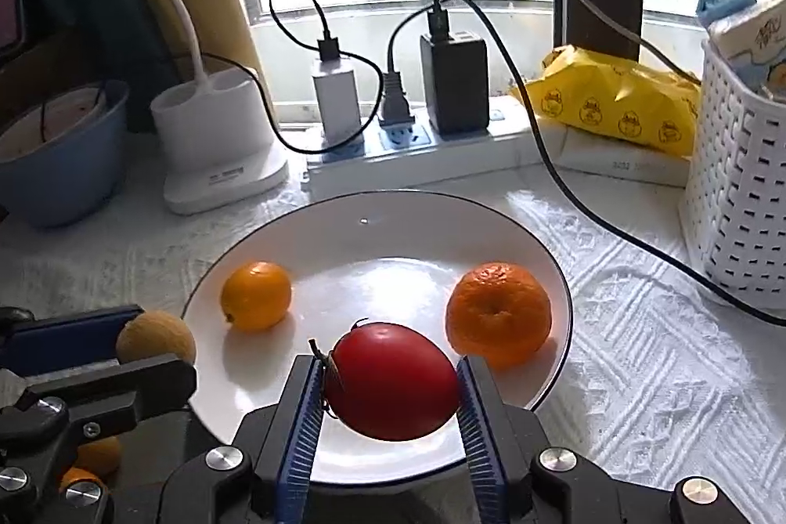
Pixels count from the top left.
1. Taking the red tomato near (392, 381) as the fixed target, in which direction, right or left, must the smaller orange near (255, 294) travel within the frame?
Right
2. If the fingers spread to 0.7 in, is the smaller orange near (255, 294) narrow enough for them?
No
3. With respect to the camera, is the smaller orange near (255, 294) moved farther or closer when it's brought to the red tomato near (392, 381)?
Closer
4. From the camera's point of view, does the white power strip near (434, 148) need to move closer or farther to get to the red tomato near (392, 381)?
Closer
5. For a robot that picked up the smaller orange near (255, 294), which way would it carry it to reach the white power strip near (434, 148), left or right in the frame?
Right
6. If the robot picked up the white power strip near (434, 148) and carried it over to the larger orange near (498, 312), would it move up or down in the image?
Down
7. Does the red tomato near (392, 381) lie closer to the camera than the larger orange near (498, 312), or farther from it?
Closer
